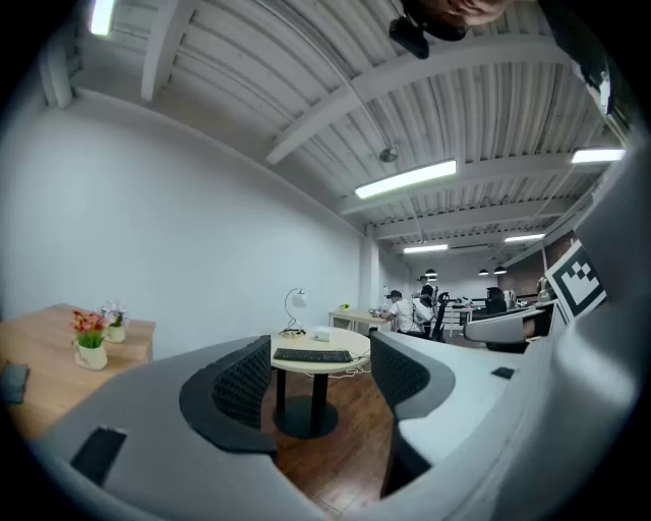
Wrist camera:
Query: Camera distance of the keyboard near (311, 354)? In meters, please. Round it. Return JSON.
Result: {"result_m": 0.8}
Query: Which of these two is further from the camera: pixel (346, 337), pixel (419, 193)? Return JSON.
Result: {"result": "pixel (419, 193)"}
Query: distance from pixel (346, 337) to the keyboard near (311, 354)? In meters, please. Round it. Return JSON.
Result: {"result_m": 0.5}
